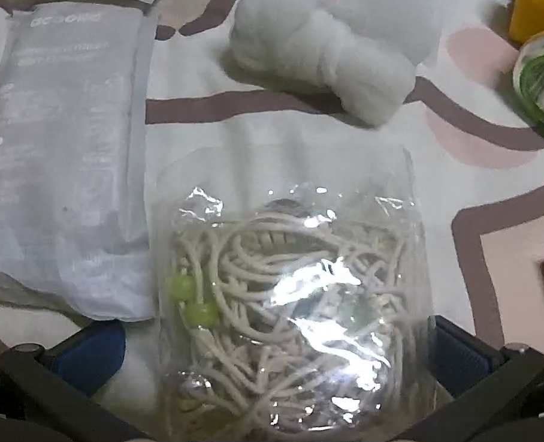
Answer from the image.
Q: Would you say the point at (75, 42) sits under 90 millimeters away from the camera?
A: No.
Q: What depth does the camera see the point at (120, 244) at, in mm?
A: 141
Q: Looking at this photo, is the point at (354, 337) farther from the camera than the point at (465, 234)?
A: No.
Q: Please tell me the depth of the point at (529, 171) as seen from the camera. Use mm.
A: 166
